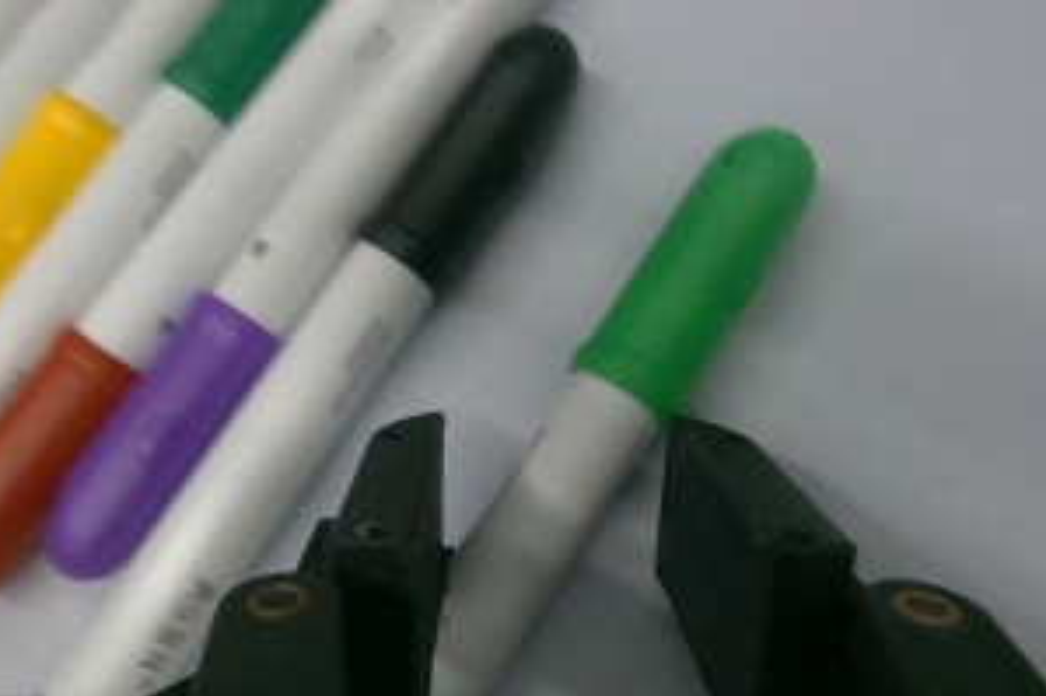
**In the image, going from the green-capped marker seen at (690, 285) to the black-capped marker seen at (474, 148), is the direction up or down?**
up

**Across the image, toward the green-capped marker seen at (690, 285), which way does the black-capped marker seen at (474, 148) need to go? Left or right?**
right

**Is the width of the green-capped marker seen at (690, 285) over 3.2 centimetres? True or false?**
False.

